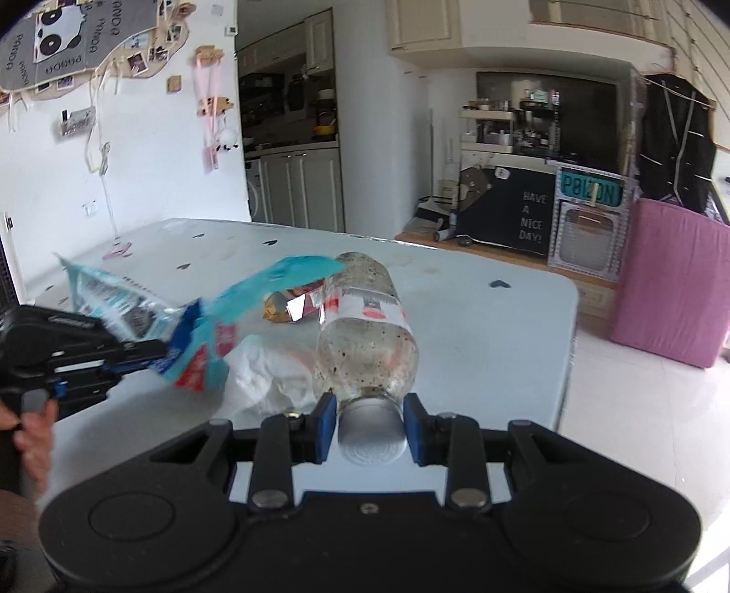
Operator: Is pixel <398, 29> more in the foreground than the white table @ <479, 329>?
Robot: no
Operator: Check whether the distance from the camera to the orange foil packet @ <292, 306> exceeds 0.2 m.
Robot: yes
Operator: How far is it from the orange foil packet @ <292, 306> over to the white table @ <479, 329>?
Robot: Best guess: 0.19 m.
Operator: Hey, which is nearer the camera, the crumpled white tissue @ <269, 370> or pixel <324, 185>?
Robot: I'd say the crumpled white tissue @ <269, 370>.
Operator: What is the distance between the camera and pixel <528, 67>?
Robot: Approximately 1.56 m.
